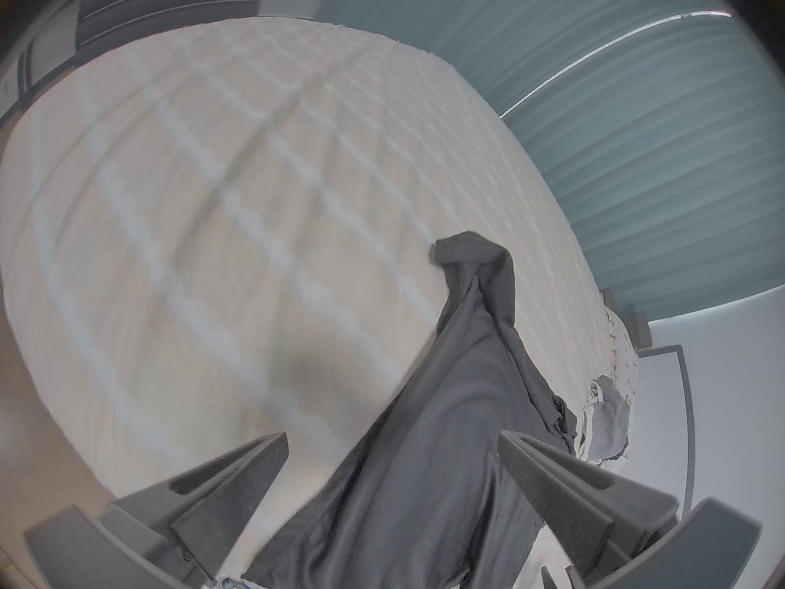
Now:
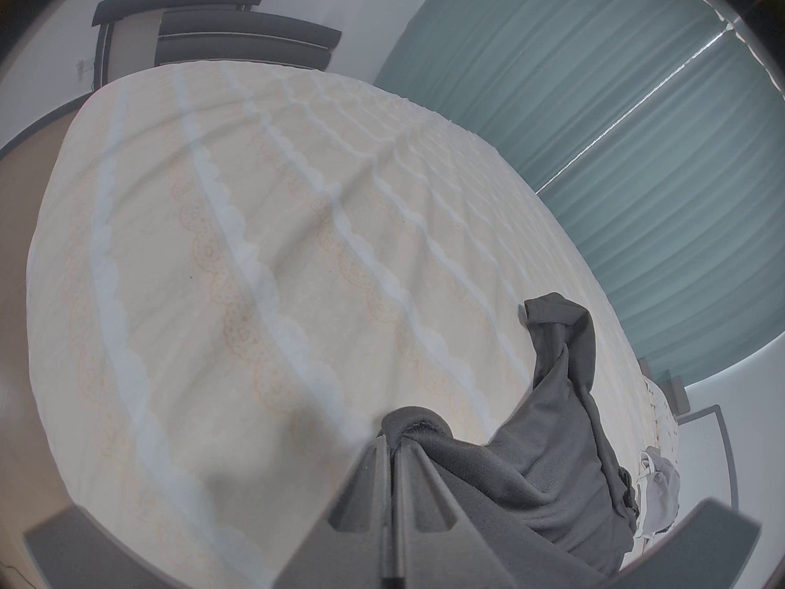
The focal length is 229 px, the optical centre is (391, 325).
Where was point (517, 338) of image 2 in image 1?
[425, 279]
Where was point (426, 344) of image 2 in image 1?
[310, 298]
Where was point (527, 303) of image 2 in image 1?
[437, 243]
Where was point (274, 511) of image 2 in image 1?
[204, 436]
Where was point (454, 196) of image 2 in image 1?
[370, 135]
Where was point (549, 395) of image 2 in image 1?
[453, 333]
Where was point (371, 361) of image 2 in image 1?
[259, 320]
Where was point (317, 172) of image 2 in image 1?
[209, 152]
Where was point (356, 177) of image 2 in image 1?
[250, 143]
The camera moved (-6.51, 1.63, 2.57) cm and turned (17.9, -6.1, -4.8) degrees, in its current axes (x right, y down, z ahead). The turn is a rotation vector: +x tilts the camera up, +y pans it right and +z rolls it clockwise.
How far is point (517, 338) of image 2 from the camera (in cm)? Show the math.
Same point in image 1: (425, 279)
Lens distortion: too large to triangulate
Depth ≈ 20.7 cm
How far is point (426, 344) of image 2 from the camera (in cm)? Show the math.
Same point in image 1: (310, 298)
Lens distortion: small
With the camera's turn undone = (310, 298) rotated by (-17.9, 6.1, 4.8) degrees = (336, 364)
Disparity in x = 336 − 426 = -90 px
Pixels from centre = 336 − 391 = -55 px
Depth = (focal length × move right − pixels from centre × move ahead) ÷ disparity = (229 × (-6.51) − (-55) × 2.57) ÷ (-90) = (-1490.79 − (-141.35)) ÷ (-90) = -1349.44 ÷ (-90) = 15.0 cm
